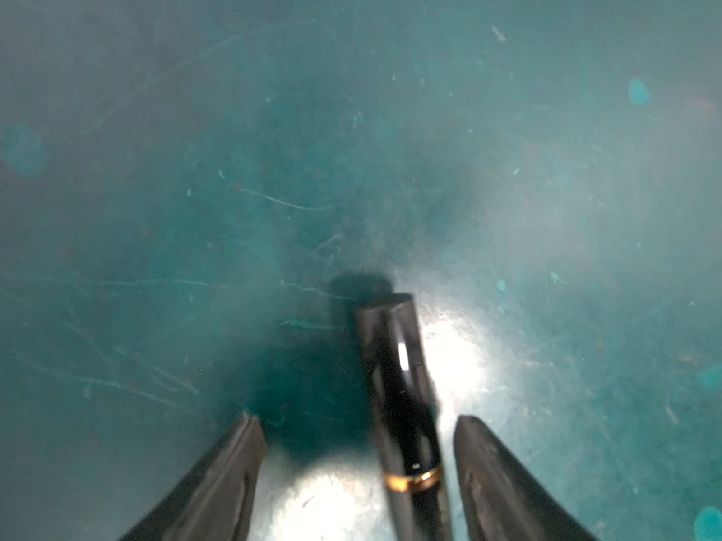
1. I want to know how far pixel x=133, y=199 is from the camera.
approx. 8.7 centimeters
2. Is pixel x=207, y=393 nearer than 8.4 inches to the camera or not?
yes
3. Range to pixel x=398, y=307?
approx. 9.1 centimeters
